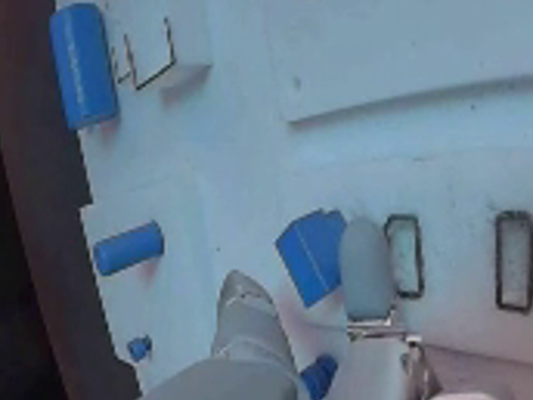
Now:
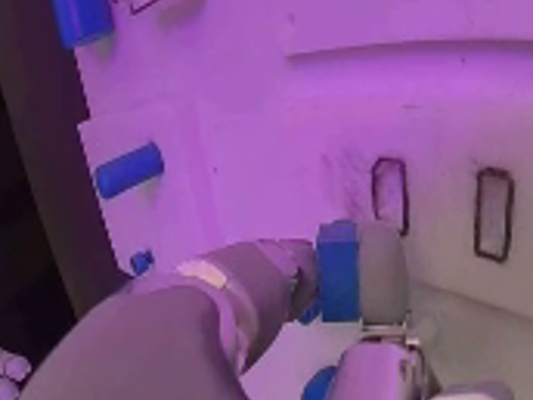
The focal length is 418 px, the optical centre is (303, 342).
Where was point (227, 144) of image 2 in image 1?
[231, 220]
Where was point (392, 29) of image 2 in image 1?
[400, 81]
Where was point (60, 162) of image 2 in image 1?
[60, 248]
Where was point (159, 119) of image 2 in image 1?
[162, 198]
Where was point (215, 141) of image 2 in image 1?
[218, 218]
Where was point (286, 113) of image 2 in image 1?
[292, 181]
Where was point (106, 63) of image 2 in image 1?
[110, 145]
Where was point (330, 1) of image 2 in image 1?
[336, 60]
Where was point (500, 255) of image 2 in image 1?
[524, 306]
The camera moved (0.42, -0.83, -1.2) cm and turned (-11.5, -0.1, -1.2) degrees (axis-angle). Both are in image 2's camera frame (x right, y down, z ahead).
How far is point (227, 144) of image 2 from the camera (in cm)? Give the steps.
Same point in image 1: (231, 220)
Lens distortion: too large to triangulate
Depth ≈ 19.9 cm
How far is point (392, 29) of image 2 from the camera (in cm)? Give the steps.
Same point in image 1: (400, 81)
Lens distortion: too large to triangulate
Depth ≈ 11.4 cm
